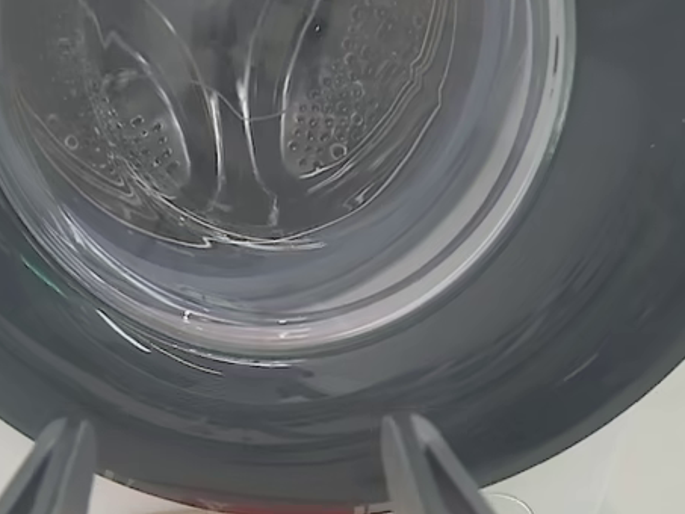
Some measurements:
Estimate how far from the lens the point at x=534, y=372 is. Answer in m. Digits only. 0.391
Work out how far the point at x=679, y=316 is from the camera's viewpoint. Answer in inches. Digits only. 14.1
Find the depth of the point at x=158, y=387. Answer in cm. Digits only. 41.2
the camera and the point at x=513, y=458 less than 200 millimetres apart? no
